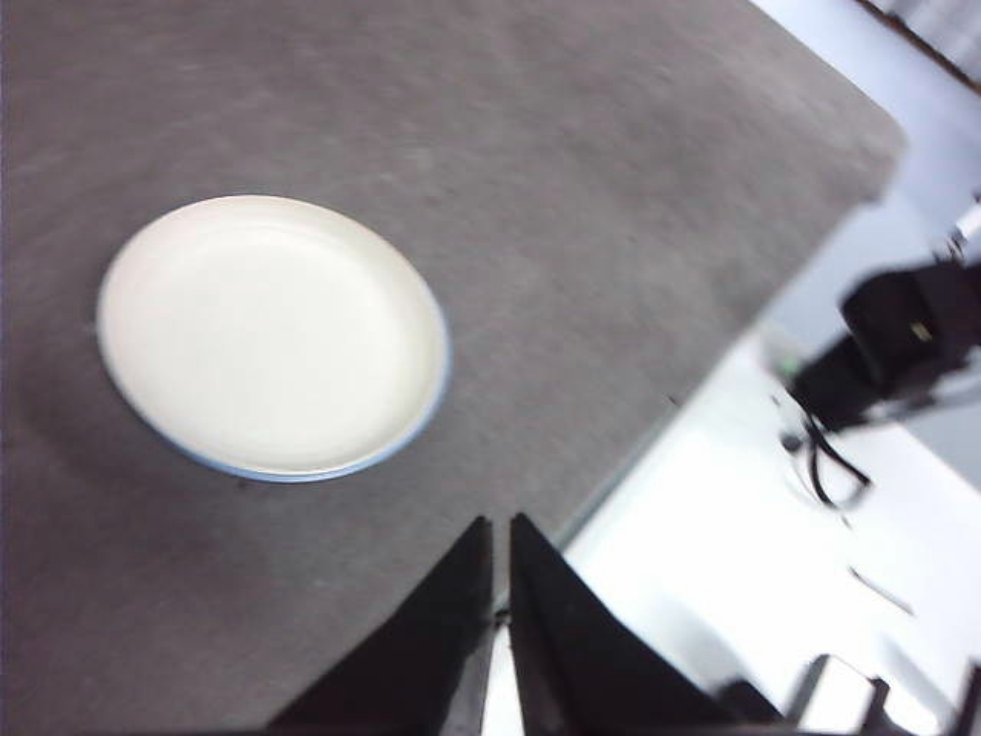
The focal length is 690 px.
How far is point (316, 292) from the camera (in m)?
0.488
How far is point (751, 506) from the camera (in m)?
0.518
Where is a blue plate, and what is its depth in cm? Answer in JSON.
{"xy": [437, 391], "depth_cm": 47.2}
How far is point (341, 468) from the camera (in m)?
0.424
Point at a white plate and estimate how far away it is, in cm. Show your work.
Position in the image: (269, 331)
Opposite edges: (105, 279), (438, 398)
Span in the image = sqrt((438 - 105)^2 + (398 - 279)^2) = 354 px
Actual span: about 21.7 cm
Distance = focal length * actual span / span in the image = 690 * 21.7 / 354 = 42.3 cm
